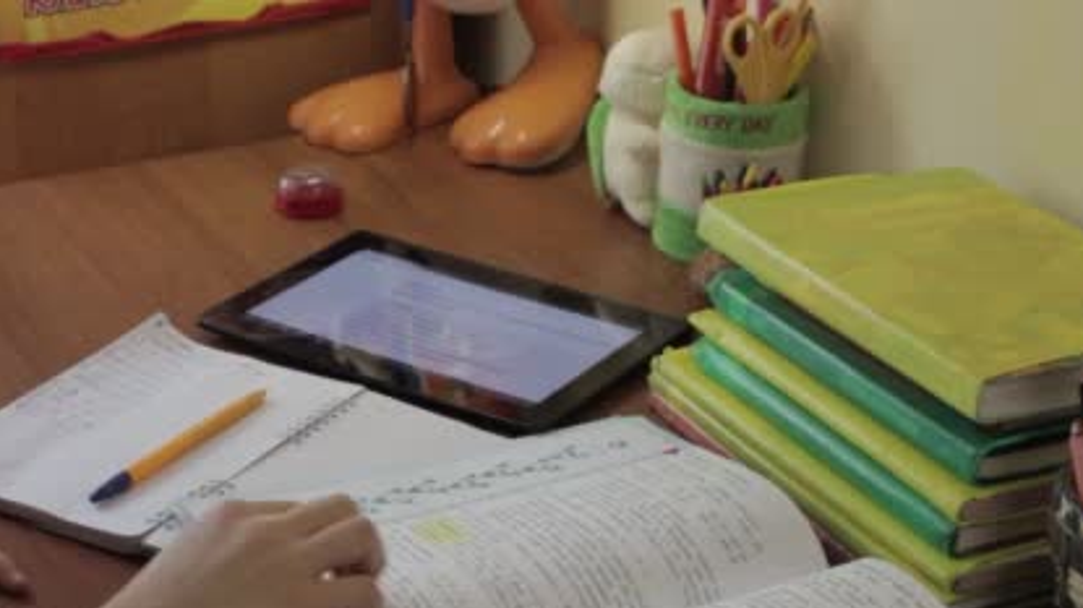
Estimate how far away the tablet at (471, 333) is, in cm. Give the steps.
Opposite edges: (201, 318), (684, 333)
Real span across the view ≈ 29.4 cm
Span in pixels = √((684 - 201)² + (333 - 318)²) = 483 px
Focal length ≈ 1830 px
Depth = focal length · real span / span in pixels = 1830 · 29.4 / 483 = 111.4 cm
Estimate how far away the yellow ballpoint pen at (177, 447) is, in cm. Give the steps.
Opposite edges: (91, 502), (265, 391)
Real span across the view ≈ 11.1 cm
Span in pixels = √((265 - 91)² + (502 - 391)²) = 206 px
Depth = focal length · real span / span in pixels = 1830 · 11.1 / 206 = 98.6 cm
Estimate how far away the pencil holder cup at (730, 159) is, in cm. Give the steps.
Opposite edges: (675, 77), (675, 259)
Real span across the view ≈ 11.5 cm
Span in pixels = 259 - 77 = 182 px
Depth = focal length · real span / span in pixels = 1830 · 11.5 / 182 = 115.6 cm
